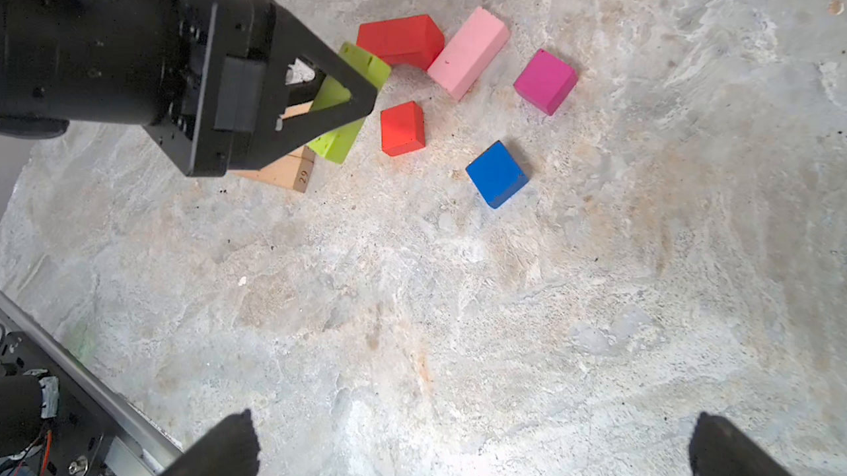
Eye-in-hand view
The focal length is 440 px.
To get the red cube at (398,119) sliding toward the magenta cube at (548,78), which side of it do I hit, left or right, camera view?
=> Left.
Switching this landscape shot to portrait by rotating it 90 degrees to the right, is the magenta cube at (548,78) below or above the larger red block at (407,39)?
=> Below.
